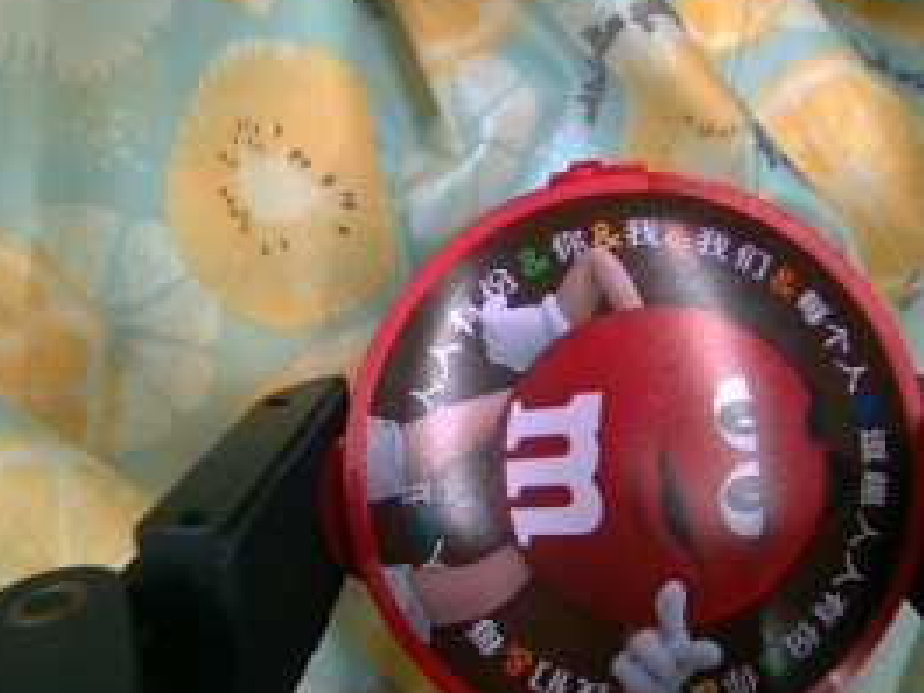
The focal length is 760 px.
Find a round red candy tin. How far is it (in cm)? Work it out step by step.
Position in the image: (638, 449)
Opposite edges: (428, 260), (844, 676)
Span in the image = sqrt((844 - 428)^2 + (676 - 260)^2) = 588 px
Actual span: about 6.2 cm
Distance from the camera = focal length * actual span / span in the image = 760 * 6.2 / 588 = 8.0 cm
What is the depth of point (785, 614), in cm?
7.9
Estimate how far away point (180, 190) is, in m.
0.131
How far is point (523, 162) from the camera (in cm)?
14.5
